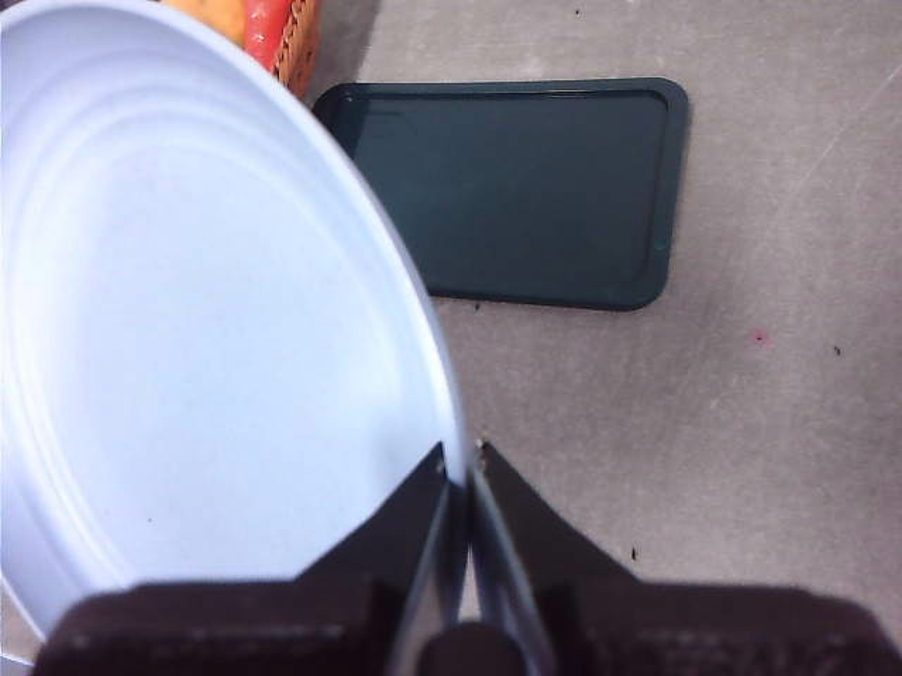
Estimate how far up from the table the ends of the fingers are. 226mm
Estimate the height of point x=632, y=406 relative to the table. 0mm
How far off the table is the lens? 348mm
